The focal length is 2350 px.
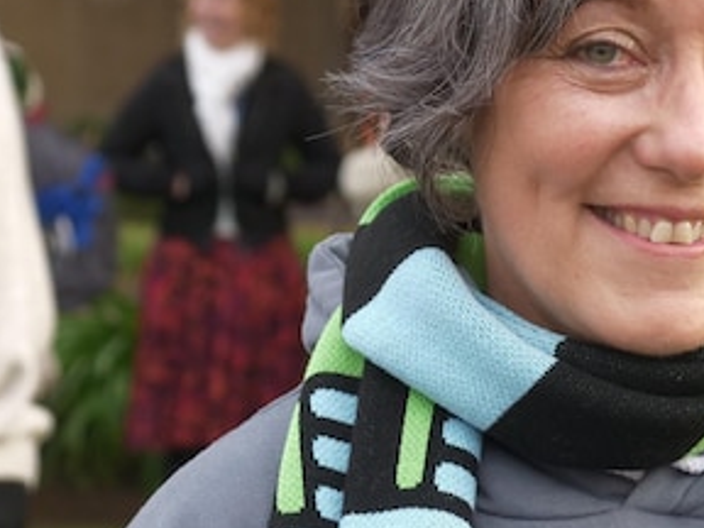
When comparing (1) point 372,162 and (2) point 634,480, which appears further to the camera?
(1) point 372,162

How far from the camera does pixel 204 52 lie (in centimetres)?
858

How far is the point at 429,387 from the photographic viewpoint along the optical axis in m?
1.83

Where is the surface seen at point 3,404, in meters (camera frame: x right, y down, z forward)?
(-0.66, 0.27, 4.52)

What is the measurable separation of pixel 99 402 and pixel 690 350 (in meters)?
8.66

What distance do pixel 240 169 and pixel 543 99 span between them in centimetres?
672

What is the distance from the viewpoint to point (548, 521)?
1870 millimetres

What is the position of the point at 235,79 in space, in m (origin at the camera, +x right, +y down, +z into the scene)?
(-0.42, -0.67, 8.51)

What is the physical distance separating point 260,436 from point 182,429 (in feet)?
22.8

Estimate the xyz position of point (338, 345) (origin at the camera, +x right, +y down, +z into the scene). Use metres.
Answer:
(-0.01, 0.07, 1.93)

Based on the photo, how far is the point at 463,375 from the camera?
5.98ft

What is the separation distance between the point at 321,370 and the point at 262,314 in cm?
673

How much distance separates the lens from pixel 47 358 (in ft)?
15.6

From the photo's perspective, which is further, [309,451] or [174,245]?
[174,245]

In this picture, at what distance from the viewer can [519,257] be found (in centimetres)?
189

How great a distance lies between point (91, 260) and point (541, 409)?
6321mm

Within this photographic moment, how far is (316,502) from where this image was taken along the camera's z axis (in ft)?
6.06

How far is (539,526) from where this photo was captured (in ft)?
6.13

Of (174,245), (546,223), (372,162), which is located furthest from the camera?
(174,245)

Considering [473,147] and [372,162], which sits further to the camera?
[372,162]

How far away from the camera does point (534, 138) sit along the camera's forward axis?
1.86 metres

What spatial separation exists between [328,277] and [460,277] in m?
0.20

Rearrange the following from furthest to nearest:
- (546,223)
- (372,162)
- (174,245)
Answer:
(174,245) → (372,162) → (546,223)
